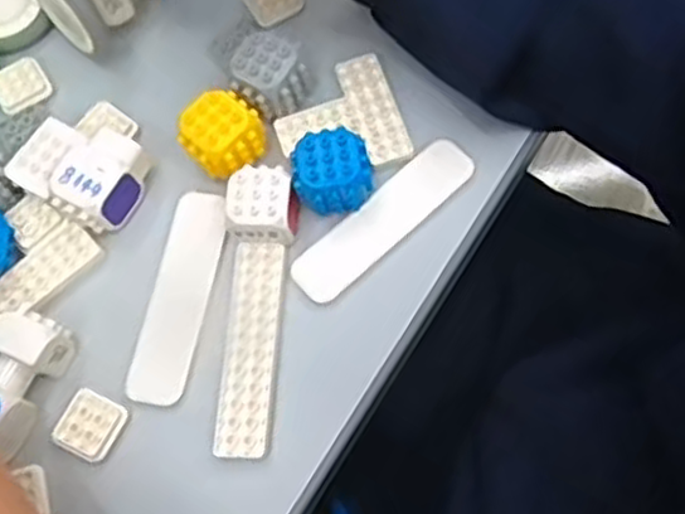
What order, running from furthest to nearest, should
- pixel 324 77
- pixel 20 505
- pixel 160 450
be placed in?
1. pixel 324 77
2. pixel 160 450
3. pixel 20 505

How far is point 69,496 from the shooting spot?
39.4cm

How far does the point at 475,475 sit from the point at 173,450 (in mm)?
162

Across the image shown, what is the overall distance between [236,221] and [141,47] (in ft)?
0.453

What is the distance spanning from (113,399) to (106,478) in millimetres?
36

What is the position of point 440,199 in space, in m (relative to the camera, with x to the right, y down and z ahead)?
(0.050, -0.029, 0.422)

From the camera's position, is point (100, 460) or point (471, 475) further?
point (471, 475)

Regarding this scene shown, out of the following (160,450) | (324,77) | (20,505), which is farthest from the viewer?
(324,77)

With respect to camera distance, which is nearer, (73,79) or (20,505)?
(20,505)

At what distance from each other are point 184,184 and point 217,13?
0.343 feet

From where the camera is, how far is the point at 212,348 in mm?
409

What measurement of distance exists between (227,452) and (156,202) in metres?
0.135

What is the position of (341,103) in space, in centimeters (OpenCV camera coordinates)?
(0.0, -8.1, 44.1)

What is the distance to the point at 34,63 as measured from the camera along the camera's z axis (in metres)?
0.472

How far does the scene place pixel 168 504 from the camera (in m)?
0.388

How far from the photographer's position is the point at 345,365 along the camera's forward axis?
396mm

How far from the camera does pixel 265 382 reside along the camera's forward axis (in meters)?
0.398

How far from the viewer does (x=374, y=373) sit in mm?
395

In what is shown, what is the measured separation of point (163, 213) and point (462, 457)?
8.34 inches

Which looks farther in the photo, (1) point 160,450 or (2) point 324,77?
(2) point 324,77

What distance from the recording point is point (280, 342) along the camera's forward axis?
0.404 m

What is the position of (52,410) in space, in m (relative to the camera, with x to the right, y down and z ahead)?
(-0.136, 0.073, 0.413)

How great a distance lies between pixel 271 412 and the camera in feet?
1.291
